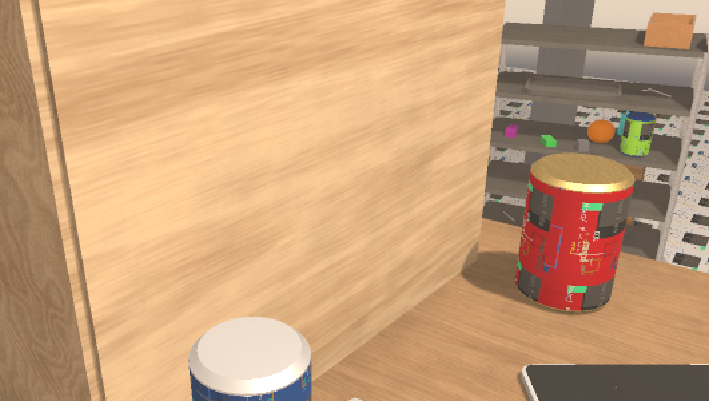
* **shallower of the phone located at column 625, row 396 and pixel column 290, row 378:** pixel column 290, row 378
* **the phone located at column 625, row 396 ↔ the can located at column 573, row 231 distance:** 12.5 cm
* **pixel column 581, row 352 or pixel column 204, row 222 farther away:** pixel column 581, row 352
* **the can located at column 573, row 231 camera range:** 54.0 cm
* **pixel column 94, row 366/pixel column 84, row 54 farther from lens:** pixel column 94, row 366
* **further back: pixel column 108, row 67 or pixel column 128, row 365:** pixel column 128, row 365
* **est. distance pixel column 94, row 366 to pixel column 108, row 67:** 14.5 cm
